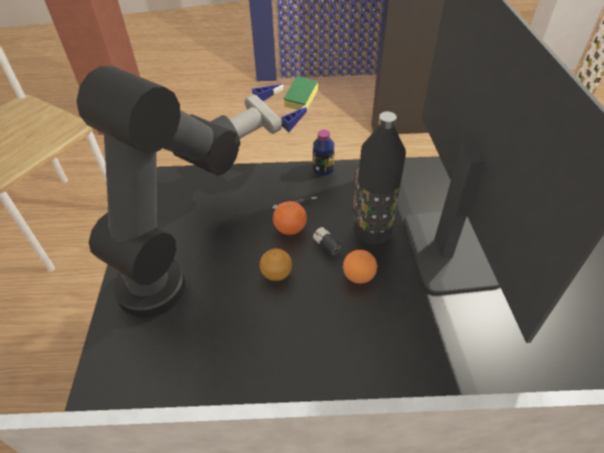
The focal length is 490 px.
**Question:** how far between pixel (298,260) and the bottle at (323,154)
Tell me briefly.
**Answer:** Estimated: 28.8 cm.

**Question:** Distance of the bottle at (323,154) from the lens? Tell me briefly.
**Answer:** About 119.5 cm from the camera.

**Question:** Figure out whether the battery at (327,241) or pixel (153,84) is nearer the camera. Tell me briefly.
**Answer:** Pixel (153,84), it seems.

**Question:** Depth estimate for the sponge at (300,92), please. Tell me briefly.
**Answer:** I'd say 118.1 cm.

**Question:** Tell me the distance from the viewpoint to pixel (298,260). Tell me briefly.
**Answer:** Looks like 106.6 cm.

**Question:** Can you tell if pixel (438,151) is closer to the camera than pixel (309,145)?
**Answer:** Yes.

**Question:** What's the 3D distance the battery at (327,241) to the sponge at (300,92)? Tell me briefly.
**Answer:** approx 38.0 cm

